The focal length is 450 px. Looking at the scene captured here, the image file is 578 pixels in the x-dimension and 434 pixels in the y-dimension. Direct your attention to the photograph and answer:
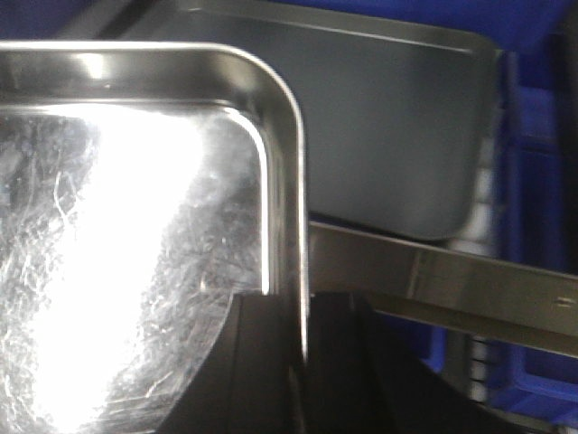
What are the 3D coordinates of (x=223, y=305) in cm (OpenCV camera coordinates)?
(-2.2, 3.5, 15.3)

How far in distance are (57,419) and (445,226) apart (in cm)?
25.8

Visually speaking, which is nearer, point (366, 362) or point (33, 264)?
point (366, 362)

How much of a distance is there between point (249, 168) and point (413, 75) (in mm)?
301

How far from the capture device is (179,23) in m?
0.495

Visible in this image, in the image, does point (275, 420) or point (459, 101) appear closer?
point (275, 420)

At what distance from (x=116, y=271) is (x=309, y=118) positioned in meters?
0.260

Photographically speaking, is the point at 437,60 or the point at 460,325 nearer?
the point at 460,325

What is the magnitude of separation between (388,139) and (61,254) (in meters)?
0.272

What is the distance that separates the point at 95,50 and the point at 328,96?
273mm

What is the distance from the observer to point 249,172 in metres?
0.166

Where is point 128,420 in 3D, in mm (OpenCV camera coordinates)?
(-50, 69, 142)

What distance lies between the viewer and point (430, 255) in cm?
28.4

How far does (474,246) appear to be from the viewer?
0.343 metres

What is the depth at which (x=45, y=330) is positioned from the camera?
0.154 metres

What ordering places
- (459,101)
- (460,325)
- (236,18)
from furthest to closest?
(236,18)
(459,101)
(460,325)

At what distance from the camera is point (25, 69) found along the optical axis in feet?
0.544

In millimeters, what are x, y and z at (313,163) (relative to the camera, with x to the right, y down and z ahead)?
(21, -32, 357)

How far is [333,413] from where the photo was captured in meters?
0.078

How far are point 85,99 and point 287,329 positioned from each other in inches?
5.14

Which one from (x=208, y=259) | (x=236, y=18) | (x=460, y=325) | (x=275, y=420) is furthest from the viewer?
(x=236, y=18)

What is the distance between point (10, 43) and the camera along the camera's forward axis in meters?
0.158

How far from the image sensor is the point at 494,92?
400 millimetres
